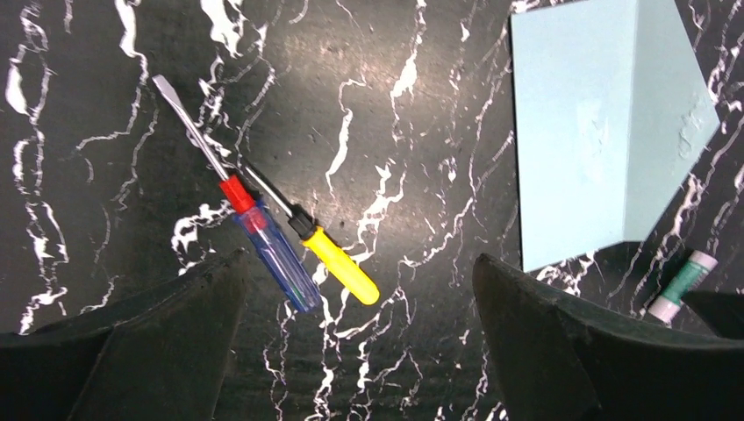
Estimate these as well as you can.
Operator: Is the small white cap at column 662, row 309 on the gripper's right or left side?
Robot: right
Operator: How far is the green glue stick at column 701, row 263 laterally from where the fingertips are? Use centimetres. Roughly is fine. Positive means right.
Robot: 35
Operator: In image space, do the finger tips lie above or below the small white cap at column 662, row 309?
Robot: above
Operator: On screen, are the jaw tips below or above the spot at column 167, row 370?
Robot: above
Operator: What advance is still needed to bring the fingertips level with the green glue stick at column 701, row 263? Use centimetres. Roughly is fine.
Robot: 13
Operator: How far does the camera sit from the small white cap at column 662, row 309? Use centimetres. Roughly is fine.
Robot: 40
